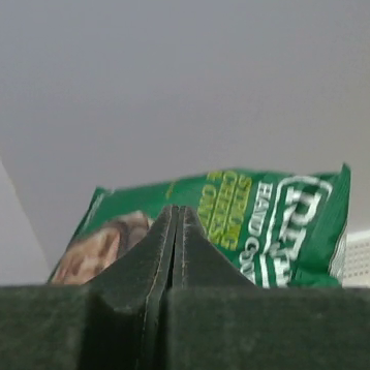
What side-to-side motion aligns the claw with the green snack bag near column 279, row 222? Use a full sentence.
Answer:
The left/right gap between the gripper fingers and the green snack bag near column 279, row 222 measures 67 mm right.
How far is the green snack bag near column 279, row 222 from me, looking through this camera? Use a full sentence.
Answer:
Along the camera's viewing axis, the green snack bag near column 279, row 222 is 305 mm out.
